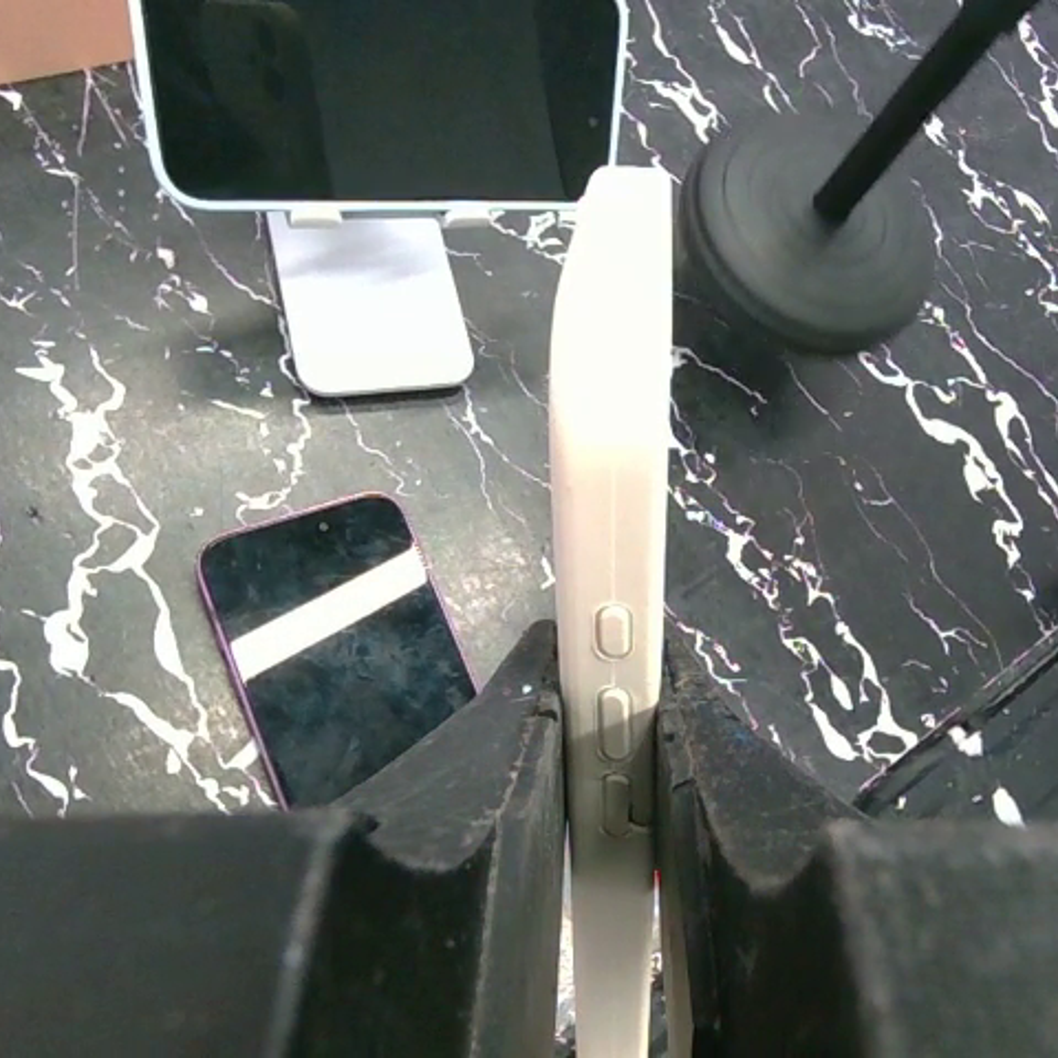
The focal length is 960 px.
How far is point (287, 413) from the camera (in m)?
0.34
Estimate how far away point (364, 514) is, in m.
0.33
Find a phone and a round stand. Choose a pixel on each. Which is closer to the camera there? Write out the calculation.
Phone: pixel (349, 666), depth ≈ 31.4 cm
Round stand: pixel (821, 281), depth ≈ 38.6 cm
Compare the depths: 31.4 < 38.6
Closer: phone
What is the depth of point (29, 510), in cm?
30.2
